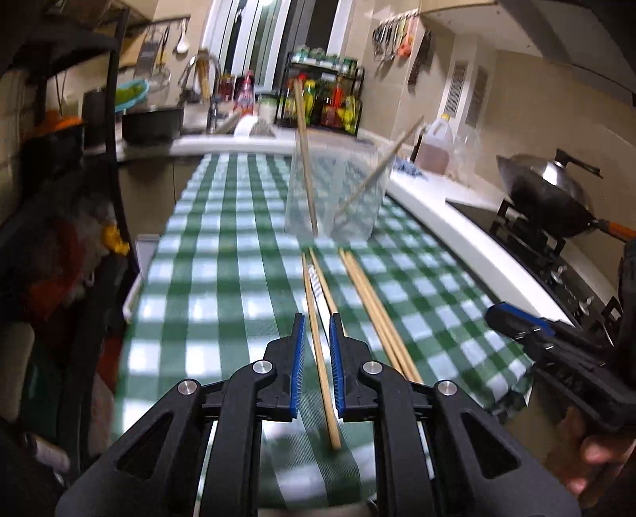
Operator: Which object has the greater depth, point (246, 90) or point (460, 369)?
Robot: point (246, 90)
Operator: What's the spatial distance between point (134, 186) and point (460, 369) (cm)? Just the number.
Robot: 95.7
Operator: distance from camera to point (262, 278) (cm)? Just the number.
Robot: 28.2
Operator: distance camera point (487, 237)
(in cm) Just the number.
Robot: 40.6
